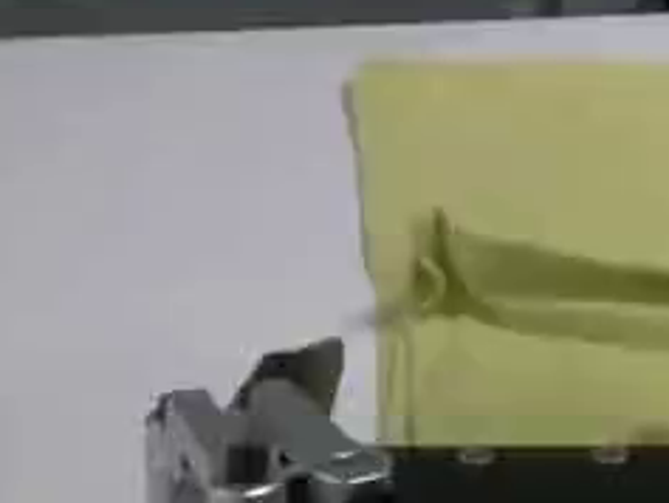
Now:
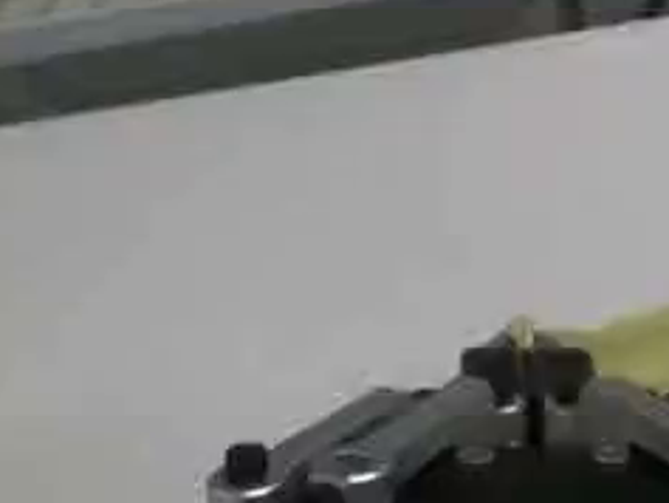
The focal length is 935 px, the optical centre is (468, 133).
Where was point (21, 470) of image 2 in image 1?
out of view
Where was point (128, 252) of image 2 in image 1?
out of view
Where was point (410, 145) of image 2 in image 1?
[281, 110]
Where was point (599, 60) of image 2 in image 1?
[507, 50]
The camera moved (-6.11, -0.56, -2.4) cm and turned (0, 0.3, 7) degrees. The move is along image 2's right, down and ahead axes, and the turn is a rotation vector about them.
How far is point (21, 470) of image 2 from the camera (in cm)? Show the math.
Match in image 1: out of view, so can't triangulate
Estimated depth: about 28.3 cm
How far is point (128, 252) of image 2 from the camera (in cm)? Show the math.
Match in image 1: out of view, so can't triangulate
Estimated depth: about 39.4 cm
